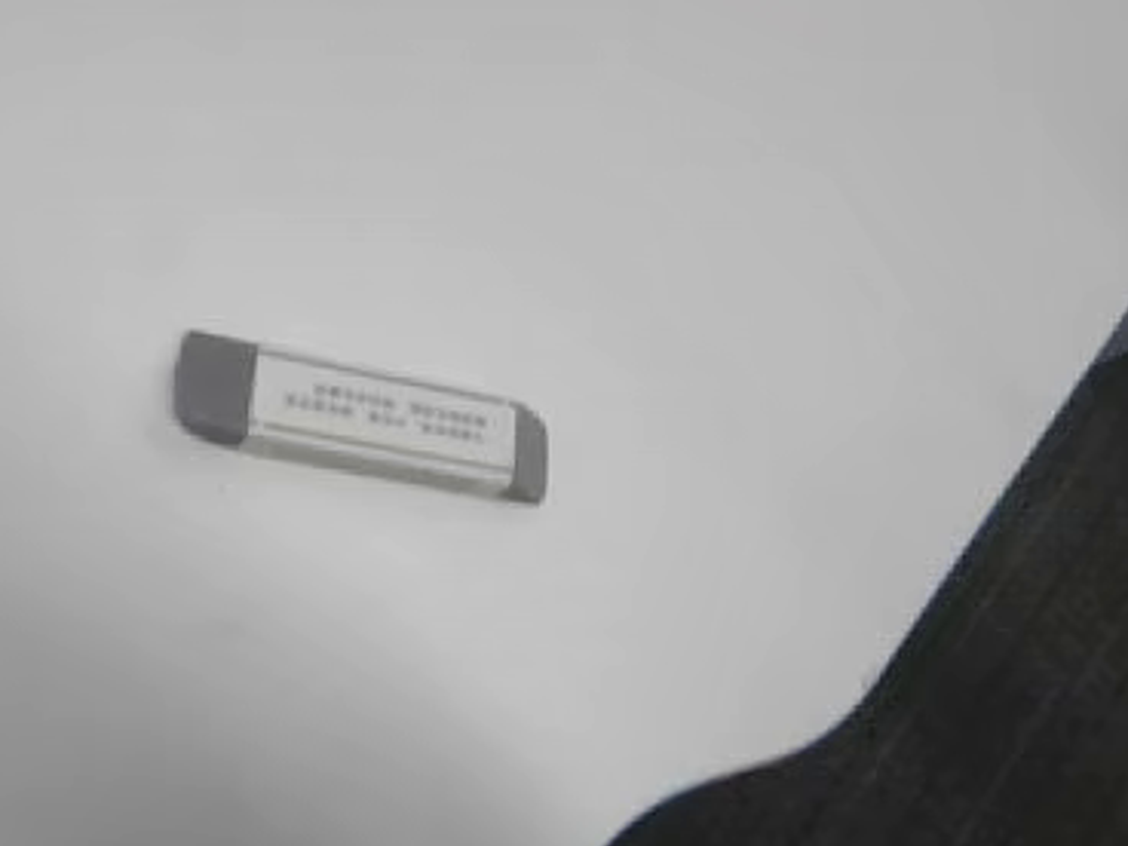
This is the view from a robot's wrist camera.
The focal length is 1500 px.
[request] How long do you think the eraser is? A rough figure will do.
[reply] Probably 0.06 metres.
